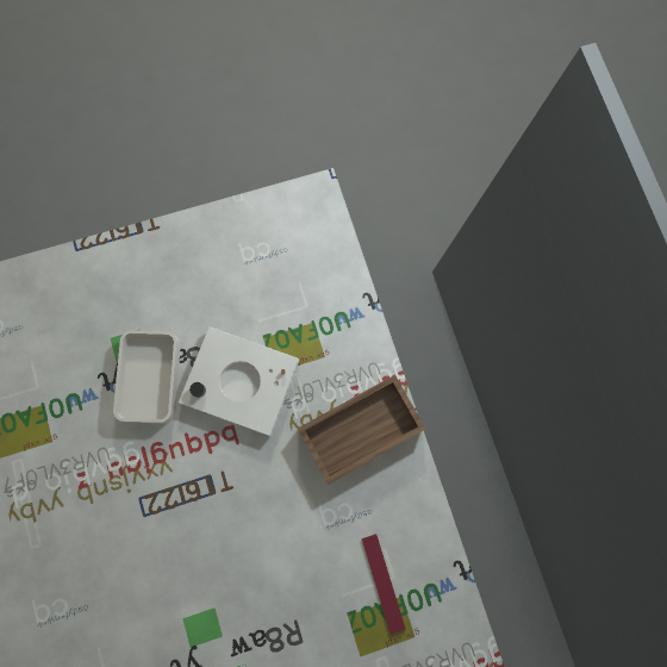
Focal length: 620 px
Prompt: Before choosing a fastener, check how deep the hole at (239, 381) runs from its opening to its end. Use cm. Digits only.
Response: 1.3

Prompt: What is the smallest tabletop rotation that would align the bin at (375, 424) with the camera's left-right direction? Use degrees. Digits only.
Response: 29

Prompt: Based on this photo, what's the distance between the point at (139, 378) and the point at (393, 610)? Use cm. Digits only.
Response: 41.0

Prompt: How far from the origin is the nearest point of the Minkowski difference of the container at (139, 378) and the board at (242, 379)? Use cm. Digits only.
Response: 0.6

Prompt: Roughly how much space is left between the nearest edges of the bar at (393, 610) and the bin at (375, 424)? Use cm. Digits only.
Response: 7.5

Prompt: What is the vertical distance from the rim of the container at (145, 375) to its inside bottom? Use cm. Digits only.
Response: 1.9

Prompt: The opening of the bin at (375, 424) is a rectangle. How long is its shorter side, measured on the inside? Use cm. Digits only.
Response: 6.1

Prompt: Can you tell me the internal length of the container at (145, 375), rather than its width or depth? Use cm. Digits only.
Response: 10.3

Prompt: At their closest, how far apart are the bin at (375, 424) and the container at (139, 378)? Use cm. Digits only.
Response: 15.1

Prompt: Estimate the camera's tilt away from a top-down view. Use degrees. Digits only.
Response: 11

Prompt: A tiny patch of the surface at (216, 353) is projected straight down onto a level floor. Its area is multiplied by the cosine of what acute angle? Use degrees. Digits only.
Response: 0

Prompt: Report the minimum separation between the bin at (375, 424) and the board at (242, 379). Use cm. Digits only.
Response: 2.8

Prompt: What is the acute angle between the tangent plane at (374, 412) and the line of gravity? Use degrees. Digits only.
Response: 90

